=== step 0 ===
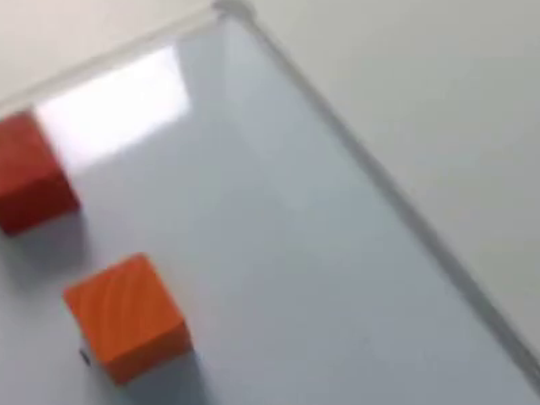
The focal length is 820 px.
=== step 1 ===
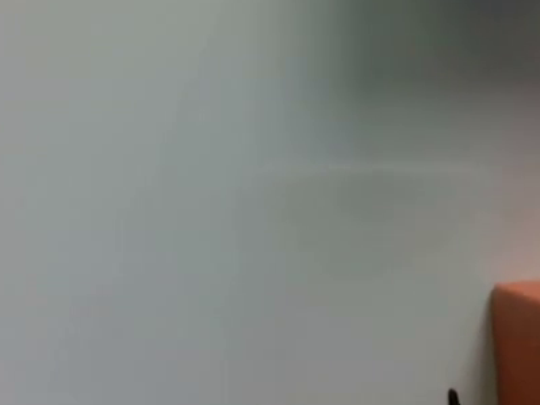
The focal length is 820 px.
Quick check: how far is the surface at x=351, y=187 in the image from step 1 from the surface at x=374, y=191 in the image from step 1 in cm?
0.4
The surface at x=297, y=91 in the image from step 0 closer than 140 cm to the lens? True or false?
true
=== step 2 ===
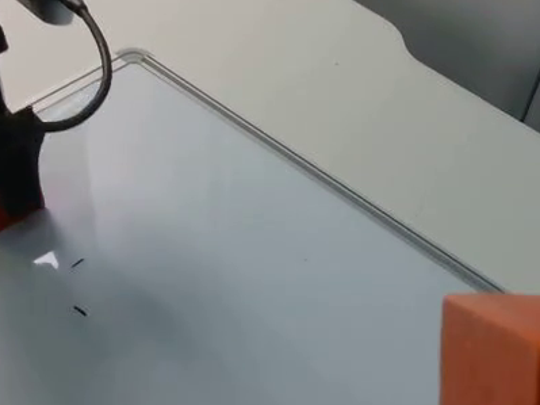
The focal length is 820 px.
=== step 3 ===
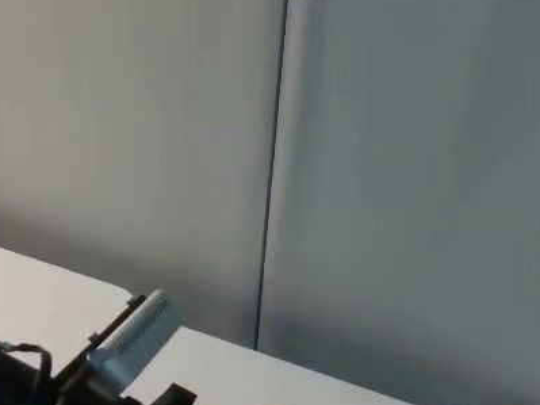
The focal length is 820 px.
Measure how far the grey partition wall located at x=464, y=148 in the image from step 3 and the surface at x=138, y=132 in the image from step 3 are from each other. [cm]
35.4
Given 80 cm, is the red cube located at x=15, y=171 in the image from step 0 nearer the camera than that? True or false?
true
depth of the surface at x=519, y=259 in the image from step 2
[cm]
63.5
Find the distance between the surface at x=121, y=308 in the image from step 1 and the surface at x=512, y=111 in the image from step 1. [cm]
7.2
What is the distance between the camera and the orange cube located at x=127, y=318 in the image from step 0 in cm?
42.5
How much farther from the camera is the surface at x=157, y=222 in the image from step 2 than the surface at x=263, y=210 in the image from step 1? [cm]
48.6
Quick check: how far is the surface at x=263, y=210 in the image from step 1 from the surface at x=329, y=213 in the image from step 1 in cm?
1.1
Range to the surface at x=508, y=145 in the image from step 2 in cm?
73.0
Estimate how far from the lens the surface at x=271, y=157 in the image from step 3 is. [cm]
83.9
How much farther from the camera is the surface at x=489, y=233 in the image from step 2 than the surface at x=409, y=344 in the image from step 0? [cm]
17.4
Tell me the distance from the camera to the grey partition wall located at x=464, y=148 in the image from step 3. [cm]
74.0
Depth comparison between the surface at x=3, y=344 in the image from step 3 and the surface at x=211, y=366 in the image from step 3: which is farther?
surface at x=211, y=366 in the image from step 3
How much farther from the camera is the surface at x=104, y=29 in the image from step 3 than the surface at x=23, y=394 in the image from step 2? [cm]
34.7
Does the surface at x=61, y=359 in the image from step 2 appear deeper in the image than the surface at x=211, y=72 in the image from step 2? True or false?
false
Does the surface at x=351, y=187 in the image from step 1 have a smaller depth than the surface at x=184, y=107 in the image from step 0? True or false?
true
